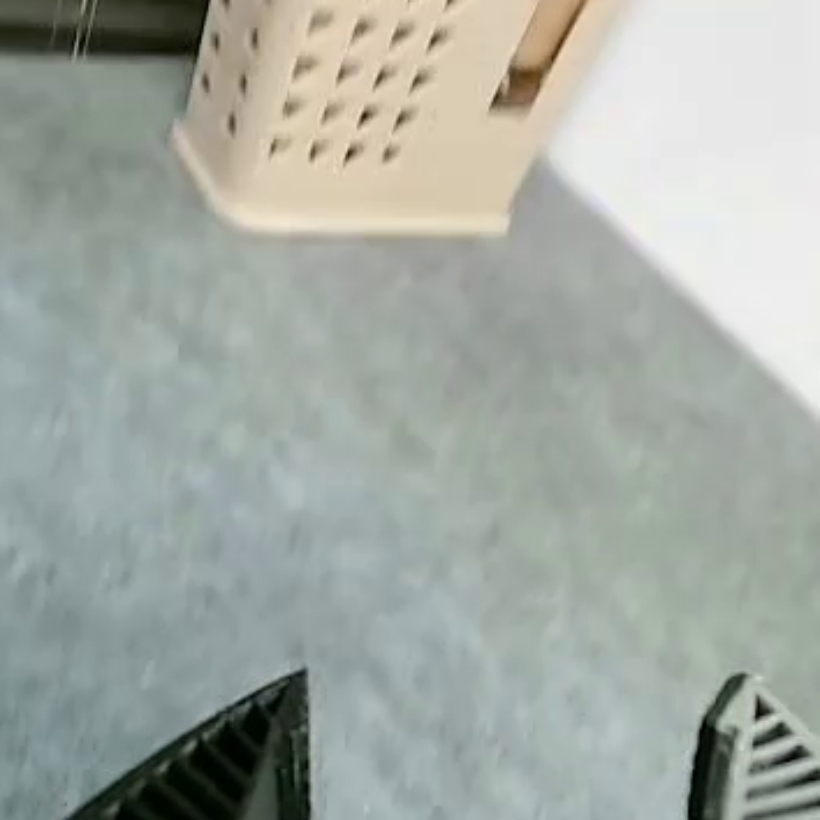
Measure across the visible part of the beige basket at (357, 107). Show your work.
Physical span ≈ 14.8 cm
Opposite edges: (186, 113), (559, 113)
Apparent span = 559 - 186 = 373 px
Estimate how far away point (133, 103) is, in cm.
42.8
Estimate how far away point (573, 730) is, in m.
0.292
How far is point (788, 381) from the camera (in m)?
0.469
